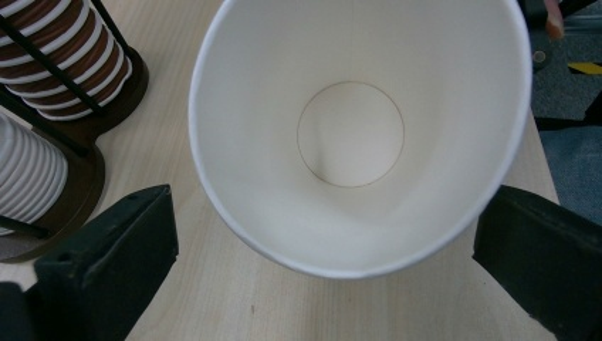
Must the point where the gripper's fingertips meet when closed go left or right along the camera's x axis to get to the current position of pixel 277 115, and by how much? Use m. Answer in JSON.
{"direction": "left", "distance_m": 0.019}

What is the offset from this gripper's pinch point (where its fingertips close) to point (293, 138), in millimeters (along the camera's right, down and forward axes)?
(-13, -21, 21)

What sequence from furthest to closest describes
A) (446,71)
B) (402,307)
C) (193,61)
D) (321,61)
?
(193,61) > (402,307) > (321,61) > (446,71)

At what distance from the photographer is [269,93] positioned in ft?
0.38

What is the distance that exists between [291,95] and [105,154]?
19.9 cm

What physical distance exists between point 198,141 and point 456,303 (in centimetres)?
17.0

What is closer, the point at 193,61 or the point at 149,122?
the point at 149,122

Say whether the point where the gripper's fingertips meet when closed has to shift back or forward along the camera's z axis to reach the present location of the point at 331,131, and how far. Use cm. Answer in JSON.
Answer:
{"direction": "forward", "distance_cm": 2.4}

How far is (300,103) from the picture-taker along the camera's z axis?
0.435ft

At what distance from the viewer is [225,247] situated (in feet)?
0.67

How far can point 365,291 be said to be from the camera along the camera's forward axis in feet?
0.60

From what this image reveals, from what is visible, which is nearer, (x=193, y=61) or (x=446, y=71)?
(x=446, y=71)

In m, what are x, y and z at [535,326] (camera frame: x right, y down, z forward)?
(0.129, 0.085, 0.167)

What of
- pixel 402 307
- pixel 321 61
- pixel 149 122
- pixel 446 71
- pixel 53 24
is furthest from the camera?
pixel 149 122

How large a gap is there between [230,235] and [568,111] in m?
1.23

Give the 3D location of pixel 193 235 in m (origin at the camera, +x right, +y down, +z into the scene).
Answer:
(-0.073, 0.044, 0.211)

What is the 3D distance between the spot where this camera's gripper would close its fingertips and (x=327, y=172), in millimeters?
25

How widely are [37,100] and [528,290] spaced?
0.31 meters

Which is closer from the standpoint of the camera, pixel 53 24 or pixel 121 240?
pixel 121 240

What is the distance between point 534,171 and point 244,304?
0.21 m

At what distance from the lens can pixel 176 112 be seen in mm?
263

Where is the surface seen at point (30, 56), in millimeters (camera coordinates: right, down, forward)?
(-176, -75, 199)

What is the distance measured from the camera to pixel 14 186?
0.19 meters

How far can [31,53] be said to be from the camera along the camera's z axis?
19.3 cm

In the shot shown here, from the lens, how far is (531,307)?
0.231 feet

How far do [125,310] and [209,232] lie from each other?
0.491 ft

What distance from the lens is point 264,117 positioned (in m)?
0.12
